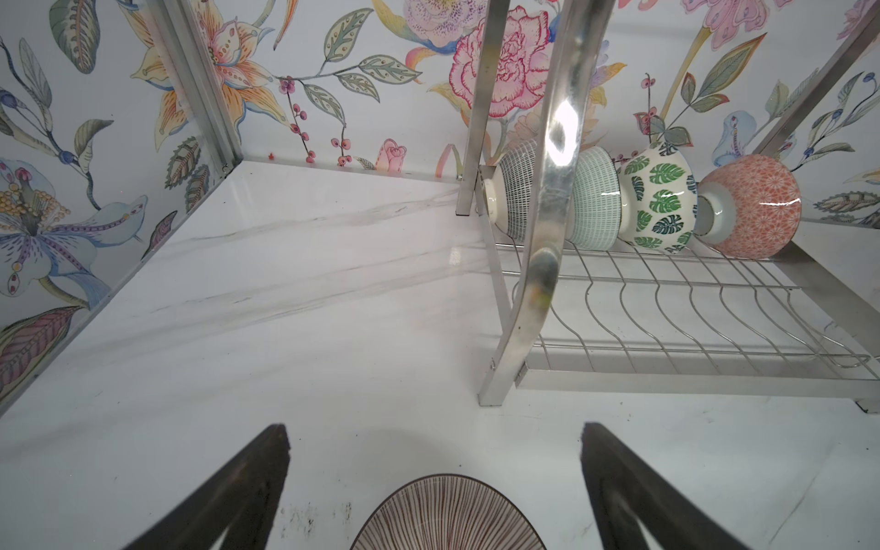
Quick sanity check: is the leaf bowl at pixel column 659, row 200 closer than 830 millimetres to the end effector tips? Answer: yes
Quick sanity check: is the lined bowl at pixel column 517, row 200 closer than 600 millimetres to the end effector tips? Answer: yes
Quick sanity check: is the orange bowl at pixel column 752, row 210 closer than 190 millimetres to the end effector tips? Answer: no
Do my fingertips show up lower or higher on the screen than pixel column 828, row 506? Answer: higher
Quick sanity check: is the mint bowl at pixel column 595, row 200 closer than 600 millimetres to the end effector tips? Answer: yes
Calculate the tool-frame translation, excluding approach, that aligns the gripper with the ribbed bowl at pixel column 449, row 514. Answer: right: 10 millimetres and down: 127 millimetres
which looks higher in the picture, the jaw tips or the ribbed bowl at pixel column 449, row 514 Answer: the jaw tips
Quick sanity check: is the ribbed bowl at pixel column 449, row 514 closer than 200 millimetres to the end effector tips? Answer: yes
